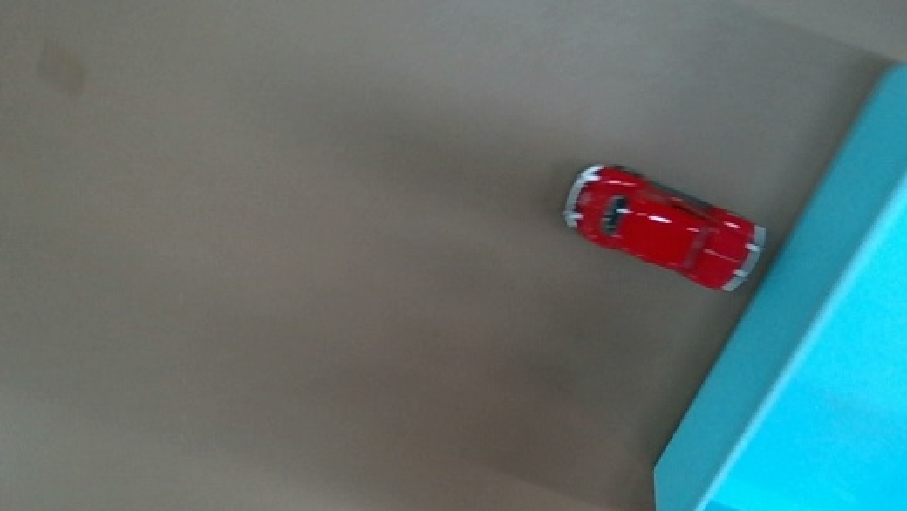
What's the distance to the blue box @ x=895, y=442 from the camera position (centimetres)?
45.4

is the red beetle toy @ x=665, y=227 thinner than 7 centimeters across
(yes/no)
yes

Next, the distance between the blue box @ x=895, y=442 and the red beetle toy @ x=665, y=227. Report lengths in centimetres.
23.3

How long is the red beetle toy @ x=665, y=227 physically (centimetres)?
11.5

